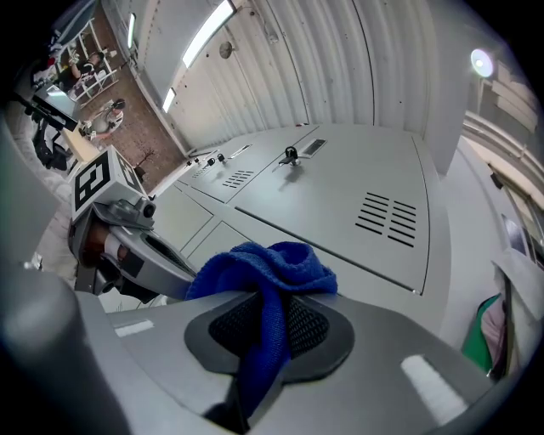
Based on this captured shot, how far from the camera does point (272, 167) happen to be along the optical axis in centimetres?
26.3

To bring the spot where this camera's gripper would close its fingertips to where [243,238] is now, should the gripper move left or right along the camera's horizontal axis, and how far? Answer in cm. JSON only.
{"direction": "left", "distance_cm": 3.0}

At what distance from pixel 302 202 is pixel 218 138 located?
334.1cm

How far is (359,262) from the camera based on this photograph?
3.89 inches

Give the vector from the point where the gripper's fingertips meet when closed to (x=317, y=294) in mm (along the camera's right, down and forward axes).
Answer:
(40, 2, -25)

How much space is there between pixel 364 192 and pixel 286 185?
0.115 metres

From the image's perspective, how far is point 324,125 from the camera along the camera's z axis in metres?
0.370

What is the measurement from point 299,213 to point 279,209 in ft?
0.101

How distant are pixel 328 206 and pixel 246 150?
38.9cm

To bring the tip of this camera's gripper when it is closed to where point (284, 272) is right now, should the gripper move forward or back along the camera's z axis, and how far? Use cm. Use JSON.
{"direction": "back", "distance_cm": 2.1}

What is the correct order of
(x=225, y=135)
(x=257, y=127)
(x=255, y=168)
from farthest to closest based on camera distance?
(x=225, y=135)
(x=257, y=127)
(x=255, y=168)

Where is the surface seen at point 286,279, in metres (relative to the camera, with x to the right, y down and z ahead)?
(0.011, 0.043, 0.086)

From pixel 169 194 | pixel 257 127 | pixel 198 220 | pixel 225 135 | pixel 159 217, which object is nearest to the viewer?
pixel 198 220

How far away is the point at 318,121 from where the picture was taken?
1225 millimetres

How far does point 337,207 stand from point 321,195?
0.030 metres

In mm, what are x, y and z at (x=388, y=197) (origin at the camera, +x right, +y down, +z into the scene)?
(147, -27, 126)

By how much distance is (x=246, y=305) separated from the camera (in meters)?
0.076

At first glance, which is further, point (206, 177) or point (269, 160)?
point (206, 177)

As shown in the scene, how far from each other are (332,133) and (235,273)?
1.303ft

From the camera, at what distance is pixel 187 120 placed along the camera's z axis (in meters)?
2.619

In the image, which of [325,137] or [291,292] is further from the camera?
[325,137]

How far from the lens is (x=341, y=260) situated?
10.7 cm

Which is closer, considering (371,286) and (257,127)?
(371,286)

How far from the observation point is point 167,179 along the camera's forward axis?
3247mm

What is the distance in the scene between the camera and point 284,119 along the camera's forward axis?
56.81 inches

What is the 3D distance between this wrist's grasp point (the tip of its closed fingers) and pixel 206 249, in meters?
0.112

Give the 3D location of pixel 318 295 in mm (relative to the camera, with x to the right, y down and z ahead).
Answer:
(33, 55, 80)
